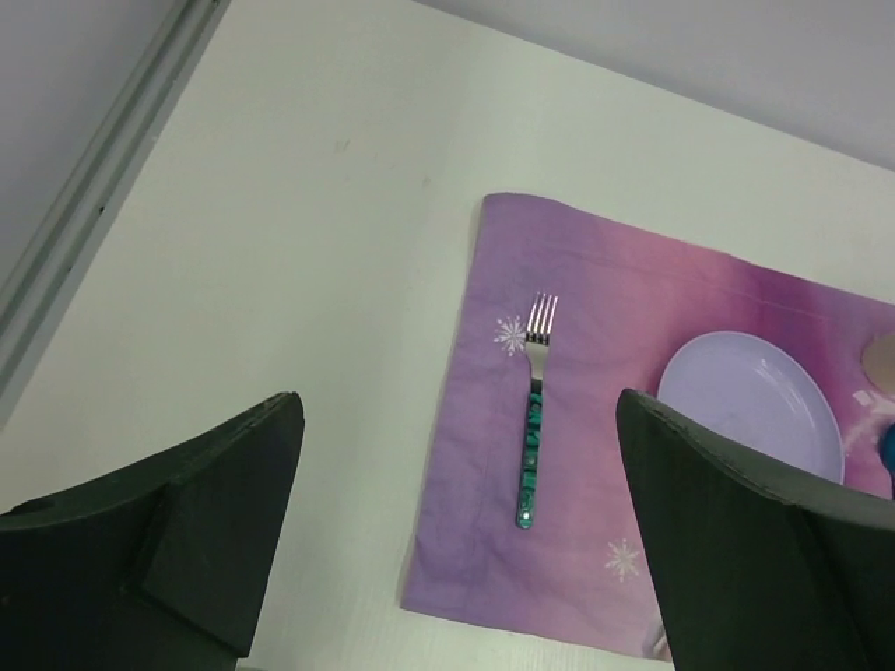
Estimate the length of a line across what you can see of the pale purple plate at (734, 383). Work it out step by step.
Actual span ~ 19.0 cm
Edge pixels: (673, 356), (838, 429)
Apparent span = sqrt((838 - 673)**2 + (429 - 356)**2) = 180 px
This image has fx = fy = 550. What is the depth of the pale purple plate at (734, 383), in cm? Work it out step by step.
Distance from the camera = focal length * actual span / apparent span = 550 * 19.0 / 180 = 58.1 cm
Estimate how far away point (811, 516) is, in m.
0.067
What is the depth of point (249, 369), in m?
0.455
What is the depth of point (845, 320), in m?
0.620
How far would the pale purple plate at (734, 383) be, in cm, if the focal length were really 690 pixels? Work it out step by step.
Distance from the camera = focal length * actual span / apparent span = 690 * 19.0 / 180 = 72.8 cm
